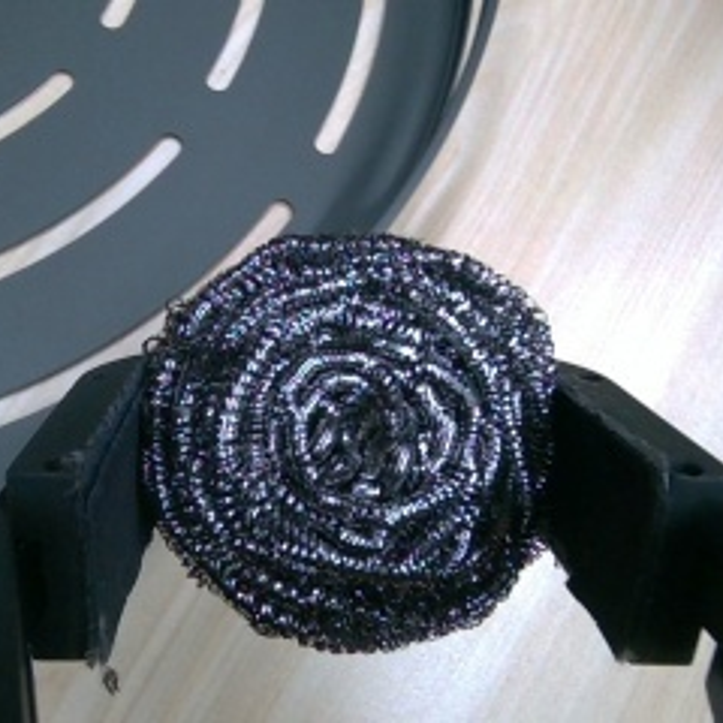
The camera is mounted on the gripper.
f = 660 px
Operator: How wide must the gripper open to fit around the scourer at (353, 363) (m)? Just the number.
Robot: 0.054
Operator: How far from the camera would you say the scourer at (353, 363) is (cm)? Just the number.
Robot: 8.5
